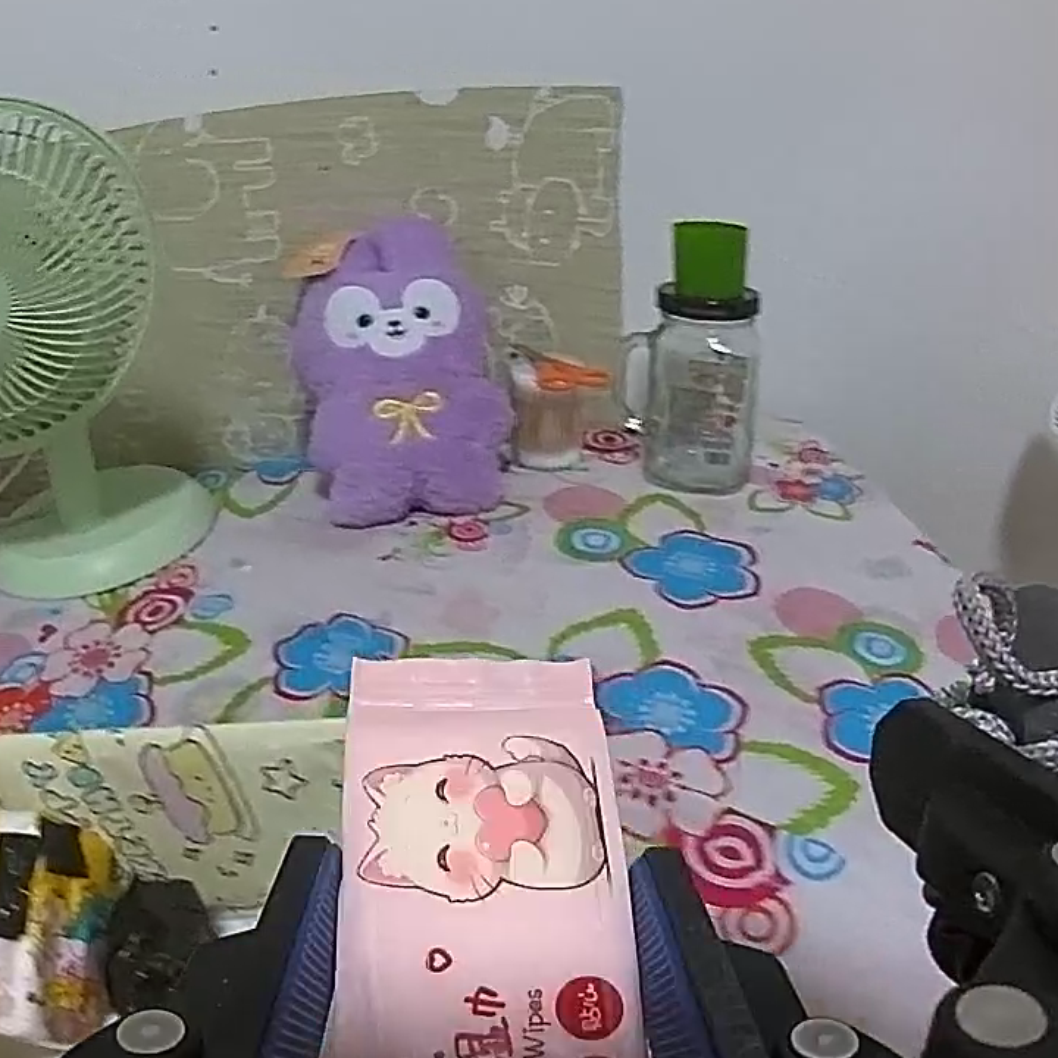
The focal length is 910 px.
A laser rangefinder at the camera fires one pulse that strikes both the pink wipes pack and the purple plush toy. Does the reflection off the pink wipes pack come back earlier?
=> yes
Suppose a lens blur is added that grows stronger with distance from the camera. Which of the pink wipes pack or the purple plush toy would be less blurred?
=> the pink wipes pack
